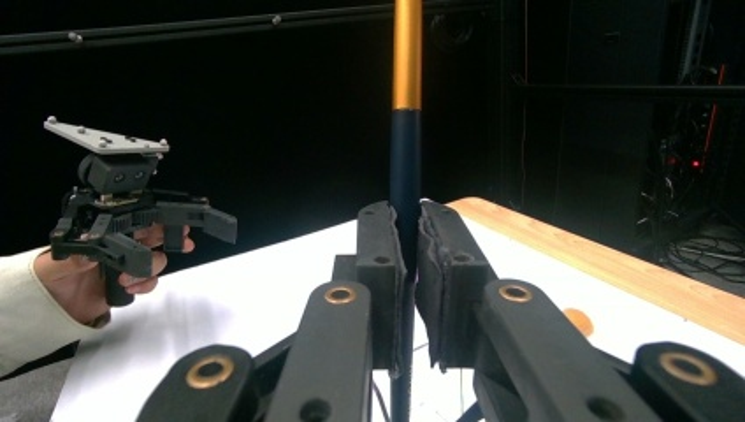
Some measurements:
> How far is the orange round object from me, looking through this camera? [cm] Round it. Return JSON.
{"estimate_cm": 15}
